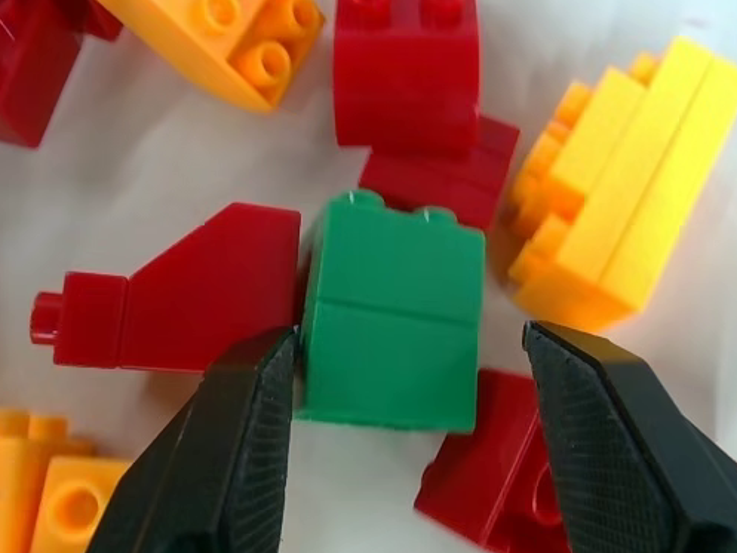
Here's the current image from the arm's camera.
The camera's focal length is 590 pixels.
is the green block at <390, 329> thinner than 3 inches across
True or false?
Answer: True.
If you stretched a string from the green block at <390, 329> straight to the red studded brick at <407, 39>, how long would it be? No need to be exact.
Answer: 2 inches.
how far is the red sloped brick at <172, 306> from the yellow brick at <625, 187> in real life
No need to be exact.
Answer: 3 inches.
